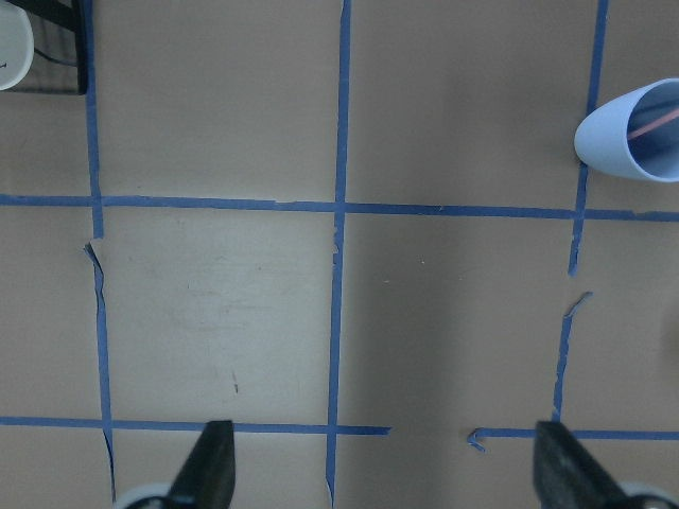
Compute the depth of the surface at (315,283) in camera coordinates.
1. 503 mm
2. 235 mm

1

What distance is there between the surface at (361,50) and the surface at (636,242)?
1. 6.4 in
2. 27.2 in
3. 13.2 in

3

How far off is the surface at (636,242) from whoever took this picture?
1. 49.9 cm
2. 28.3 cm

1

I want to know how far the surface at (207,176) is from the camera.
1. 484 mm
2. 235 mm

1

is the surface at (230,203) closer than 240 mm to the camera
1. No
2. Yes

1

